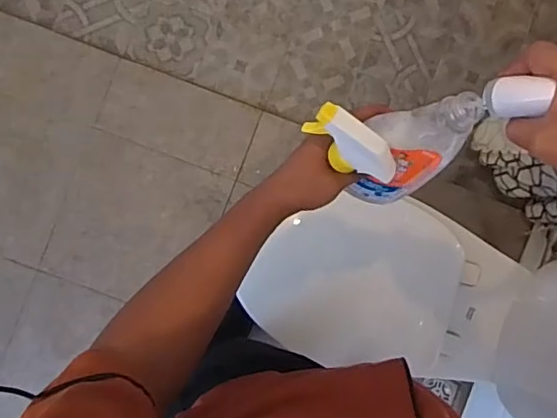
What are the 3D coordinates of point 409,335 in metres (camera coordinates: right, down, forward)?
(0.241, 0.233, 1.003)

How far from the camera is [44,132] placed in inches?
54.82

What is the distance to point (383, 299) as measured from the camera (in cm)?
101.3

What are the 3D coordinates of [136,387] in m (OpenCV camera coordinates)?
(-0.102, 0.128, 0.391)

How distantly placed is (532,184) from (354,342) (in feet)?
1.966

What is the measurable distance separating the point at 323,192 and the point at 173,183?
37.70 inches

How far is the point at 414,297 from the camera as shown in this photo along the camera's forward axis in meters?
1.001

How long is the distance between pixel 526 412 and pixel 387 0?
1.051 m

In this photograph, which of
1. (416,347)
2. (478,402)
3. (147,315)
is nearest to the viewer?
(147,315)

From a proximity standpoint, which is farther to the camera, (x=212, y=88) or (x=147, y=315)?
(x=212, y=88)

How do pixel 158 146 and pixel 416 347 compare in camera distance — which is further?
pixel 158 146

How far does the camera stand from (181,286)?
476 millimetres

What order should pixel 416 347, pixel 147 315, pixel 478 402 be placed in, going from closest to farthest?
pixel 147 315 → pixel 416 347 → pixel 478 402

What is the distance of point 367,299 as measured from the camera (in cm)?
101.8

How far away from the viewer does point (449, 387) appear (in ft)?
4.686

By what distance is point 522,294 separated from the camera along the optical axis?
41.12 inches

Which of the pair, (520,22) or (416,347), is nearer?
(416,347)

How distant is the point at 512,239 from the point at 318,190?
1.091 meters

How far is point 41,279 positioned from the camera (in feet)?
4.569

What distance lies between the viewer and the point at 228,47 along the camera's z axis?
143.6 cm

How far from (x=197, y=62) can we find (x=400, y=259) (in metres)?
0.780

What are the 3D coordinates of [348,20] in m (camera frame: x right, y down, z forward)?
(0.188, -0.502, 1.450)

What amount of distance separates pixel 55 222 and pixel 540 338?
1.146 metres
